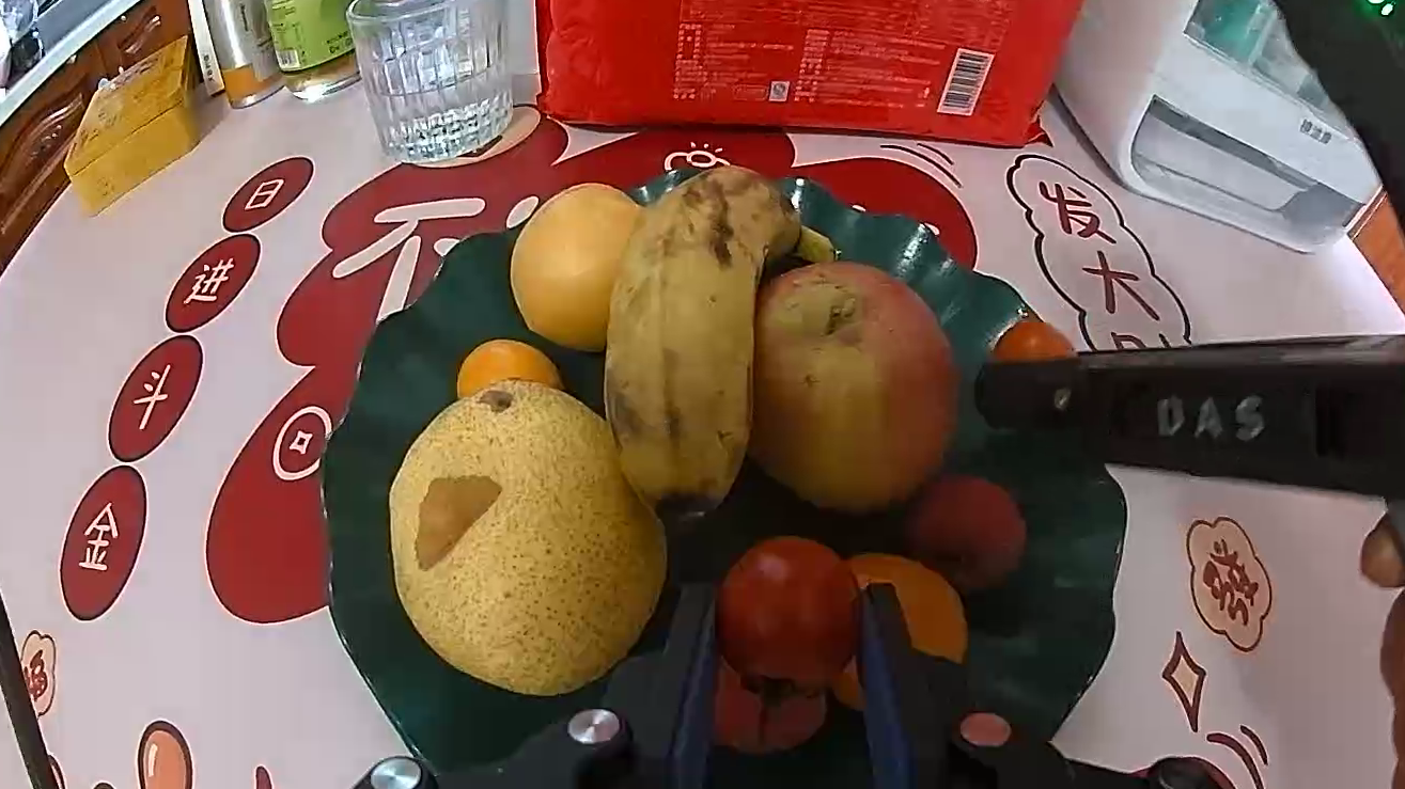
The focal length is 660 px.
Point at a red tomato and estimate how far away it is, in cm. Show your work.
Pixel: (790, 595)
Edges: (785, 680), (790, 538)
Size in the image = sqrt((790 - 785)^2 + (680 - 538)^2) = 142 px
Physical size ≈ 2.5 cm
Depth = focal length * physical size / size in the image = 660 * 2.5 / 142 = 11.6 cm
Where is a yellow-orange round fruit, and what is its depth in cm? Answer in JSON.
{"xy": [570, 243], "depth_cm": 17.9}
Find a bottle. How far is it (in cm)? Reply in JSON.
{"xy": [321, 50], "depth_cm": 28.2}
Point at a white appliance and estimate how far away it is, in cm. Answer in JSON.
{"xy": [1182, 79], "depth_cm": 26.9}
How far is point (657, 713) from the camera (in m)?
0.081
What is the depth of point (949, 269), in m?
0.235
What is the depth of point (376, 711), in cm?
14.4
